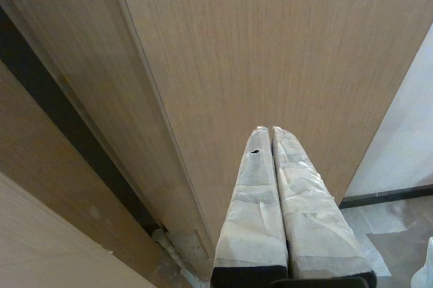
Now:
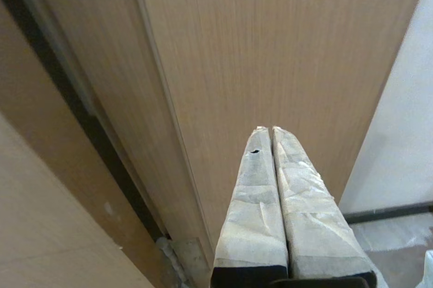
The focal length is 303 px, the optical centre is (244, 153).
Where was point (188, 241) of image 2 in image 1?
[185, 232]
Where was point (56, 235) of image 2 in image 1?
[38, 244]
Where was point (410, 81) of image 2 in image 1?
[425, 63]
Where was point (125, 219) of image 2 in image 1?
[116, 220]
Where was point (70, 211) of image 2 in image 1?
[49, 223]
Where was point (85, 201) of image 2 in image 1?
[66, 212]
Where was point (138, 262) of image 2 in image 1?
[132, 261]
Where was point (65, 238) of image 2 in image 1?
[48, 246]
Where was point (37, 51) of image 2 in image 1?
out of view
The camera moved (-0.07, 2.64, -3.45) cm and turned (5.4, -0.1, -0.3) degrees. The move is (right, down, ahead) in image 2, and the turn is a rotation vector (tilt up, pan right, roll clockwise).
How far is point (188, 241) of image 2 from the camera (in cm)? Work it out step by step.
Same point in image 1: (185, 232)
Lens distortion: small
Corrected for the turn = (185, 232) rotated by (-5.4, 0.1, 0.3) degrees = (183, 263)
Parallax in y = 263 − 241 = 22 px
Pixels from centre = 263 − 153 = 110 px
Depth = (focal length × move down − pixels from centre × move ahead) / parallax = (303 × 2.64 − 110 × (-3.45)) / 22 = (799.92 − (-379.5)) / 22 = 1179.42 / 22 = 53.6 cm
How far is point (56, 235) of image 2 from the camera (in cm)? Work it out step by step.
Same point in image 1: (38, 244)
Lens distortion: small
Corrected for the turn = (38, 244) rotated by (-5.4, 0.1, 0.3) degrees = (31, 275)
Parallax in y = 275 − 235 = 40 px
Pixels from centre = 275 − 153 = 122 px
Depth = (focal length × move down − pixels from centre × move ahead) / parallax = (303 × 2.64 − 122 × (-3.45)) / 40 = (799.92 − (-420.9)) / 40 = 1220.82 / 40 = 30.5 cm
